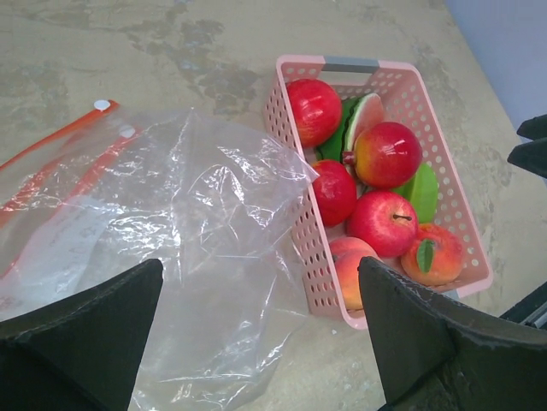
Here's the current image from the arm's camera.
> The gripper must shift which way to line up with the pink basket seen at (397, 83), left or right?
right
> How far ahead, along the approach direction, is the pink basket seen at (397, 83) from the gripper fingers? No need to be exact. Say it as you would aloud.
three hundred forty-nine millimetres
